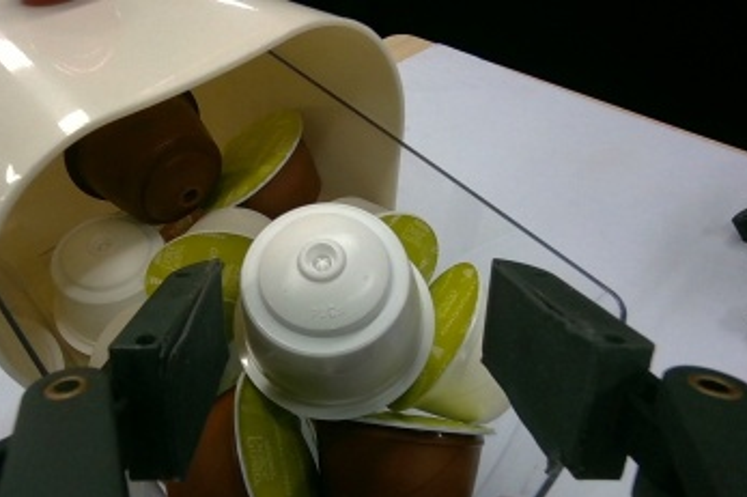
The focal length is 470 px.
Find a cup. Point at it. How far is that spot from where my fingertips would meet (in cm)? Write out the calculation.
Where the fingertips would meet: at (358, 289), depth ≈ 11.4 cm
Cup: at (332, 338), depth ≈ 8.1 cm
Forward = object depth - fingertip depth = 8.1 - 11.4 = -3.3 cm
Right of the fingertips ≈ -0.7 cm
Down from the fingertips ≈ 0.6 cm
Distance = √(forward² + right² + down²) = √((-3.3)² + (-0.7)² + 0.6²) = 3.4 cm
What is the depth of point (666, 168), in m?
0.380
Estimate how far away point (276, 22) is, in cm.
10.6
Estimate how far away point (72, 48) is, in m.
0.105
